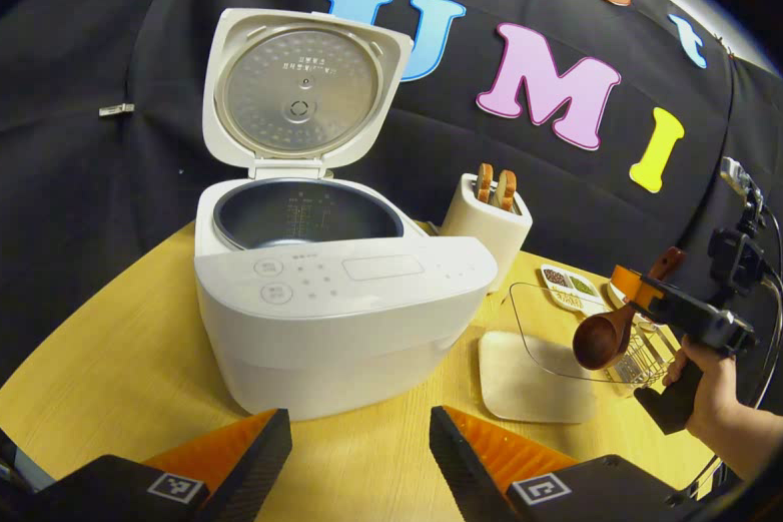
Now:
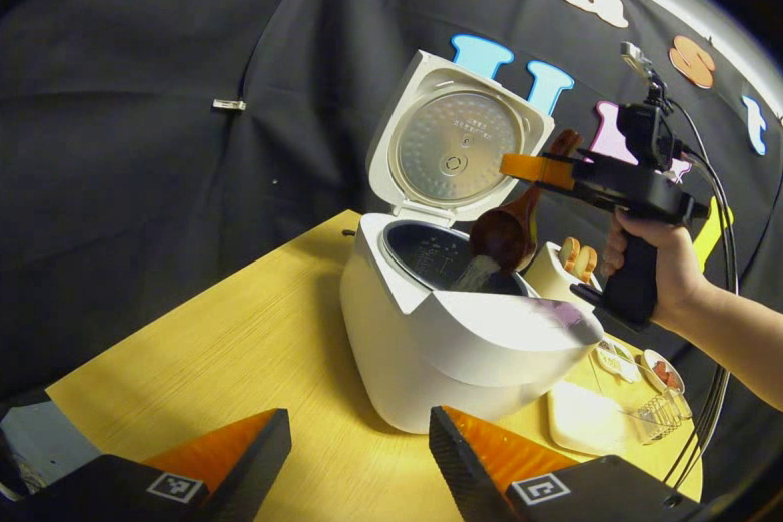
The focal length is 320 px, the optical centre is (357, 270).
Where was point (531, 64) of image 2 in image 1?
[414, 0]
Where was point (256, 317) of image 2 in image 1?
[136, 312]
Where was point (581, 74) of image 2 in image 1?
[473, 1]
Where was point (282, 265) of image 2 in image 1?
[168, 253]
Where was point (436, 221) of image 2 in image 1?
[302, 174]
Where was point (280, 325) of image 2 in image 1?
[157, 316]
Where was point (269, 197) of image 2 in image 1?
[176, 189]
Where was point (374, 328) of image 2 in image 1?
[208, 306]
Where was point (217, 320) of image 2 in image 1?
[102, 322]
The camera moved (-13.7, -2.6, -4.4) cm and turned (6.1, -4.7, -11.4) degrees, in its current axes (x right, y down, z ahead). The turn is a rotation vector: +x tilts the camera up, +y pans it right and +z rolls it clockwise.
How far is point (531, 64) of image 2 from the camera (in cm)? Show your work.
Match in image 1: (414, 0)
Lens distortion: too large to triangulate
Depth ≈ 55.1 cm
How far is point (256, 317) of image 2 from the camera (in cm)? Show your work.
Match in image 1: (136, 312)
Lens distortion: too large to triangulate
Depth ≈ 40.4 cm
